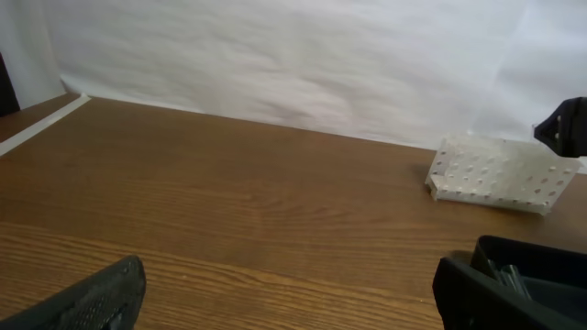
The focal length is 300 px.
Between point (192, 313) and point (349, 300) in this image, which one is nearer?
point (192, 313)

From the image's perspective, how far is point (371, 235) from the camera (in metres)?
0.372

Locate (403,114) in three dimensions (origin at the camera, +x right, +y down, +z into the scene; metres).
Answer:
(0.231, -0.103, 0.591)

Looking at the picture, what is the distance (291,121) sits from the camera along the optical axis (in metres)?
0.631

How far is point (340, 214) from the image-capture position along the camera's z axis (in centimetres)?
40.3

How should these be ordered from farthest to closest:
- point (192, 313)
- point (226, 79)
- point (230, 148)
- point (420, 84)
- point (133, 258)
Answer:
1. point (226, 79)
2. point (420, 84)
3. point (230, 148)
4. point (192, 313)
5. point (133, 258)

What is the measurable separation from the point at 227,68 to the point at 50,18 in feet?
1.228

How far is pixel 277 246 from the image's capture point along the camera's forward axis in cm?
33.9

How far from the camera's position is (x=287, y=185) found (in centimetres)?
44.6

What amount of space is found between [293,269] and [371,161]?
0.970 ft

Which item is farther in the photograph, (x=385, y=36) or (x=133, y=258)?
(x=385, y=36)

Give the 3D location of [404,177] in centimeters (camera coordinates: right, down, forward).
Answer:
(20.2, 2.0, 50.8)

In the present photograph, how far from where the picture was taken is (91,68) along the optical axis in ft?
2.092

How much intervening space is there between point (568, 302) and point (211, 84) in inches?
24.78

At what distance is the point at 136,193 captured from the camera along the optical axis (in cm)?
39.0

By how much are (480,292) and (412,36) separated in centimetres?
55.2

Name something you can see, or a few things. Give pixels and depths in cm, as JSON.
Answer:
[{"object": "tray", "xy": [540, 249], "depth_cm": 32.0}]

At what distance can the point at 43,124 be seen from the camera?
20.84 inches
